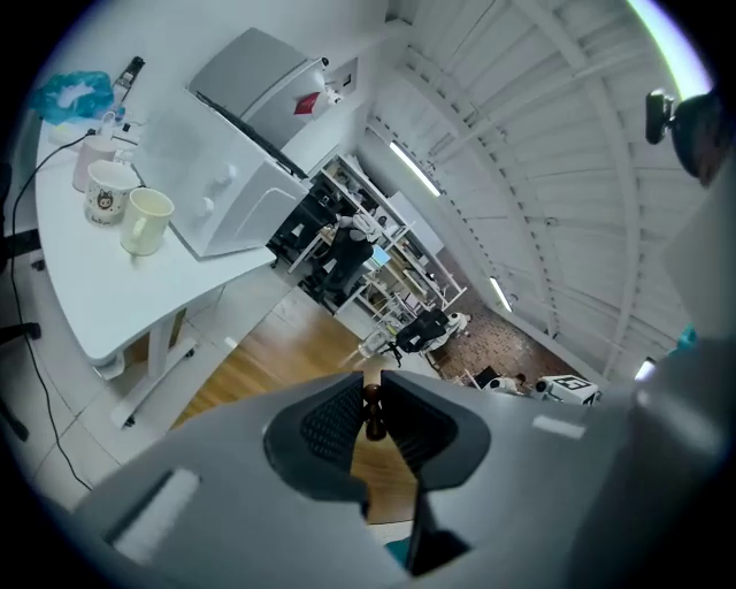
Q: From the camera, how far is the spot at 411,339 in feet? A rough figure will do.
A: 7
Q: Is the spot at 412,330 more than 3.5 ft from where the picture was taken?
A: yes
